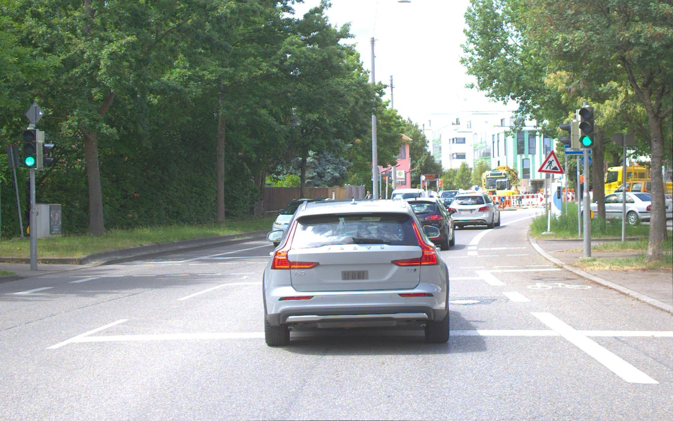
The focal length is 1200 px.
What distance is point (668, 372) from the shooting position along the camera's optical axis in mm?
10466

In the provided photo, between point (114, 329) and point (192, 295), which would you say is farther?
point (192, 295)

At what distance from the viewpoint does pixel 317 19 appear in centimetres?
4780

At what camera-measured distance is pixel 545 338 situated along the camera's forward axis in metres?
12.6

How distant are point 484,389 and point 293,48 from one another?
35.6m

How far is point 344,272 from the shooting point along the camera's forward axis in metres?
11.2

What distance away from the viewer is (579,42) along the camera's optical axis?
68.6 ft

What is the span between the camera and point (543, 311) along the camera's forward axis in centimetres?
1552

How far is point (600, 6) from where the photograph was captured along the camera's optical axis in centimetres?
2116

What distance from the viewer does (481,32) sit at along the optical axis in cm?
3852

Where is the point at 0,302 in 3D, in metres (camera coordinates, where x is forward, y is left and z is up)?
(19.07, 5.30, -1.52)

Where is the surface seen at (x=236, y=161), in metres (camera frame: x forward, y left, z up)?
(54.60, 4.46, 2.00)

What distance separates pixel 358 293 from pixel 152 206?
38.6 metres

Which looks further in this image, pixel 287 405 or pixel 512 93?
pixel 512 93

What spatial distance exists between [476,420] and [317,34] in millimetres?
39640

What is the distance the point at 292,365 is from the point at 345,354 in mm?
810

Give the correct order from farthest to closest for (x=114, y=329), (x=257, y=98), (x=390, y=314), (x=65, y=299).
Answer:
(x=257, y=98) > (x=65, y=299) > (x=114, y=329) > (x=390, y=314)

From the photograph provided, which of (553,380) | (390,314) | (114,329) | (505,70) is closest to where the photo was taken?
(553,380)

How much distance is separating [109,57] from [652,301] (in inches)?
739

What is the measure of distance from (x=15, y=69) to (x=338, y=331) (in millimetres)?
12757

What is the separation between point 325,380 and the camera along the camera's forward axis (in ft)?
32.6

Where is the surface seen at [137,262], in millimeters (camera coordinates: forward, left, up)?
(30835, 5049, -1439)

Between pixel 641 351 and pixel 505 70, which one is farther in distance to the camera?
pixel 505 70
